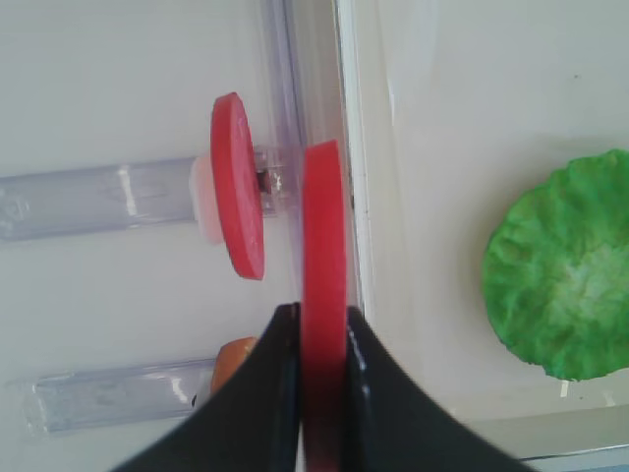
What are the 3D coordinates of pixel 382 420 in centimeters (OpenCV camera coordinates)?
(1.0, 3.0, 7.0)

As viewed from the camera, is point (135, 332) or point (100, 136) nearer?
point (100, 136)

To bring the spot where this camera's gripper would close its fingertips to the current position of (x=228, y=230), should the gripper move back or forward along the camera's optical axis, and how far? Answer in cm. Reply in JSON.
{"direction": "forward", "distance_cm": 4.9}

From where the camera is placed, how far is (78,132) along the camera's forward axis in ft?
0.806

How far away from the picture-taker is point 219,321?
27.0 centimetres

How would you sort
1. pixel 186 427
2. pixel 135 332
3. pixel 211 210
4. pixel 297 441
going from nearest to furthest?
pixel 186 427, pixel 297 441, pixel 211 210, pixel 135 332

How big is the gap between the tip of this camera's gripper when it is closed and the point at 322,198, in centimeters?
4.1

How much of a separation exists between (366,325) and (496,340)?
0.662 feet

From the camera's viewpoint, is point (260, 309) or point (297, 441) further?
point (260, 309)

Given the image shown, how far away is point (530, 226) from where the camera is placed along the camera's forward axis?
0.237 meters

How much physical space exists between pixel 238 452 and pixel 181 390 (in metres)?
0.237

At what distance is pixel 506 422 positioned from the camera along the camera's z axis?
0.289m

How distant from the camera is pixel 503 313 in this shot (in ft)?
0.811

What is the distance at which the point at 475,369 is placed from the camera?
281 millimetres

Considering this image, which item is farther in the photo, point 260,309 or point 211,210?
point 260,309

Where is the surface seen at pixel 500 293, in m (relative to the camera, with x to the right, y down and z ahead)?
(0.093, 0.040, 0.245)

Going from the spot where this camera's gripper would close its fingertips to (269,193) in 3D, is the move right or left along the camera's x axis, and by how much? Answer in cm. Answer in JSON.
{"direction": "left", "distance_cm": 2.5}

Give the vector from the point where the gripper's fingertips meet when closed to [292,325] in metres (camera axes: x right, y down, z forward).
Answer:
(-0.006, -0.004, -0.019)

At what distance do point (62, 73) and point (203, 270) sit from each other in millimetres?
121

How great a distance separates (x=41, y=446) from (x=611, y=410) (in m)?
0.335

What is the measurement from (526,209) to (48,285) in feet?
0.824

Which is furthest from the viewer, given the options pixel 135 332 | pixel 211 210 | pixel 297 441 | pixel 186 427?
pixel 135 332

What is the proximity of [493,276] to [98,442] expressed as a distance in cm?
24.1

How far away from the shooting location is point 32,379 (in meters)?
0.273

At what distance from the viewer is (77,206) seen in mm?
254

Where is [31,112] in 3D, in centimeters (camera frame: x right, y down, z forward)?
(-14.2, -5.1, 24.3)

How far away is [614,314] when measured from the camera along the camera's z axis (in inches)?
9.91
